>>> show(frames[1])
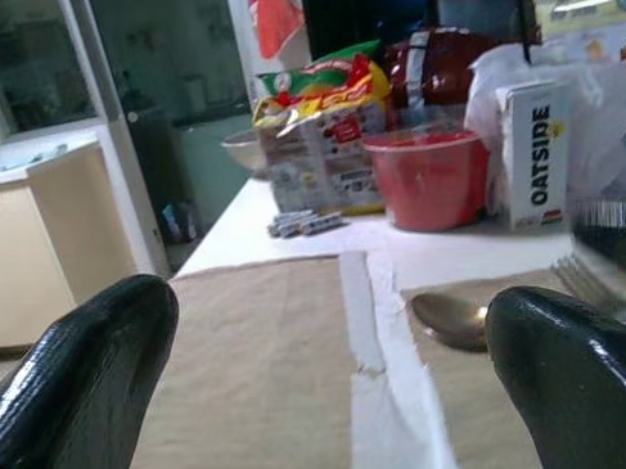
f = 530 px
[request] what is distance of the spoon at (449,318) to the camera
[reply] 12.8 in
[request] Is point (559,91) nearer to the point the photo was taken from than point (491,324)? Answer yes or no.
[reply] No
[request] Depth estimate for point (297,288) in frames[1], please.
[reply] 16.5 in
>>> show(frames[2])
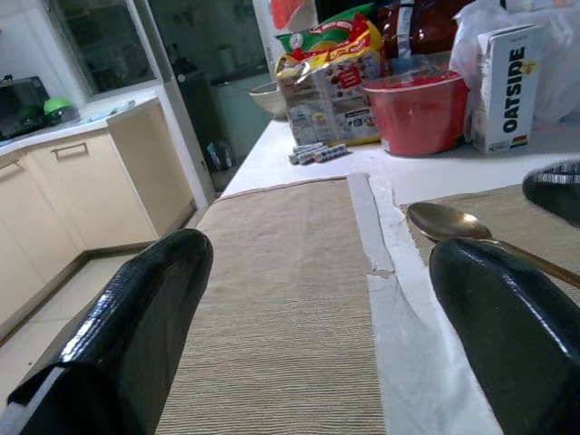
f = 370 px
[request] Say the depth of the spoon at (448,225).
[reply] 11.1 in
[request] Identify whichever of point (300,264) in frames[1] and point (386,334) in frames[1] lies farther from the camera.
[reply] Point (300,264) in frames[1]
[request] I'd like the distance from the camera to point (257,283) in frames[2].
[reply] 10.9 in
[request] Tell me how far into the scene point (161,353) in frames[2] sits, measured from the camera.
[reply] 2.9 in
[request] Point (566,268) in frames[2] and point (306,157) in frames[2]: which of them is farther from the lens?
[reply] Point (306,157) in frames[2]
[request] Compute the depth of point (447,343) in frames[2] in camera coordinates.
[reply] 7.5 in
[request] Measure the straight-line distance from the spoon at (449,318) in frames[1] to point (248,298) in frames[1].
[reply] 6.5 in
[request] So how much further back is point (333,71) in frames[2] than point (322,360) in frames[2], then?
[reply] 11.1 in
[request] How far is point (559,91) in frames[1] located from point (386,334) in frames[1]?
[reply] 9.4 in
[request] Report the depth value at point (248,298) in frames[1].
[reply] 16.4 in
